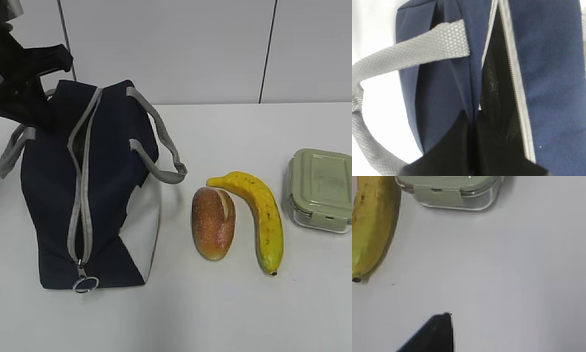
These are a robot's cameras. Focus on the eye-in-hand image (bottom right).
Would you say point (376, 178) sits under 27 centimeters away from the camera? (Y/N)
N
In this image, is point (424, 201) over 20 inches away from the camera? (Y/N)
N
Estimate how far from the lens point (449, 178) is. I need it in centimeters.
Somewhere near 40.4 centimeters.
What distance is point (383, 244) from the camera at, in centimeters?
The depth is 43.8 centimeters.
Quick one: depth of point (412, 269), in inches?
Looks like 17.0 inches.
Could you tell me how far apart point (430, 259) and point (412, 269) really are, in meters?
I get 0.020 meters.
